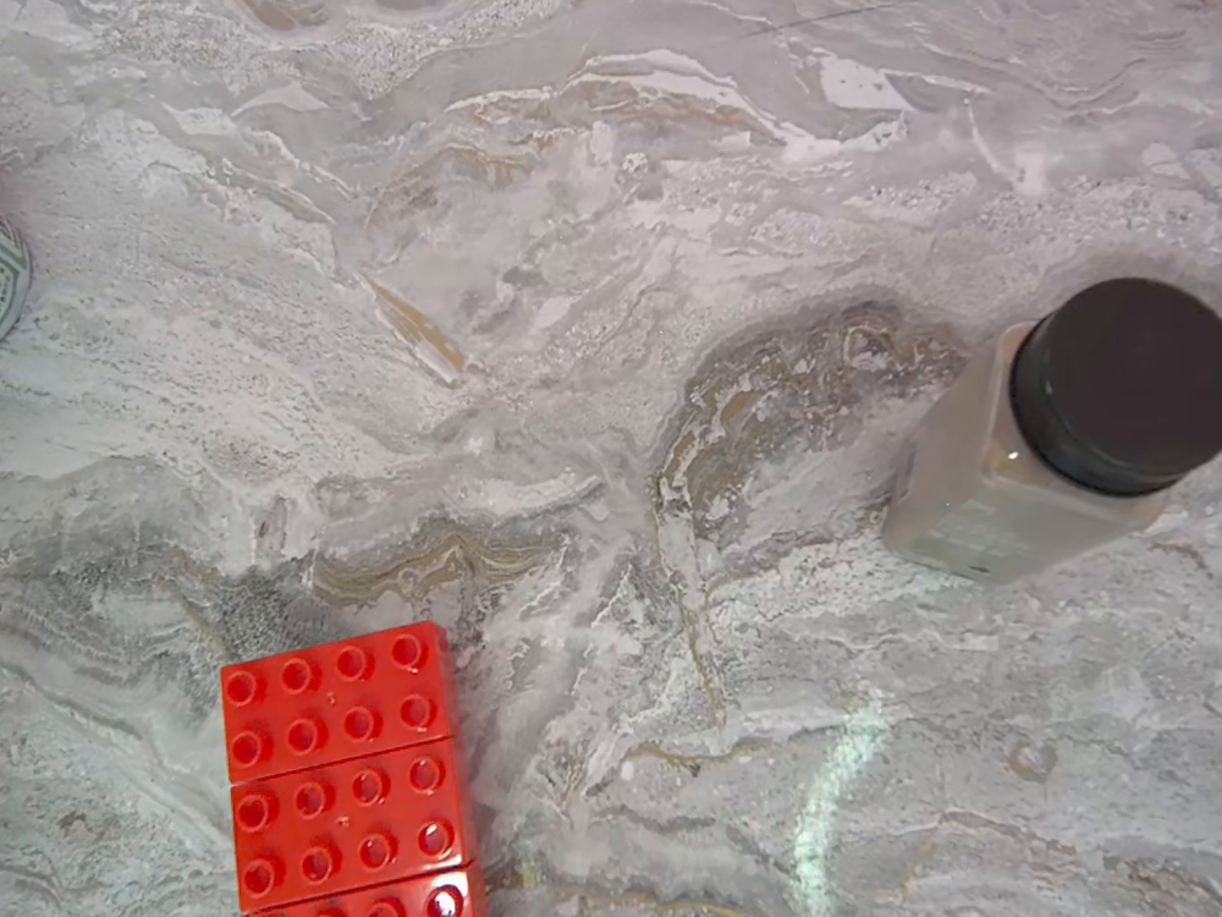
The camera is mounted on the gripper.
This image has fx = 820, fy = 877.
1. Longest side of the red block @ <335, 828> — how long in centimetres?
It comes to about 6.6 centimeters.
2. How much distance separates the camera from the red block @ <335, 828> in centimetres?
22.9 centimeters from the camera.
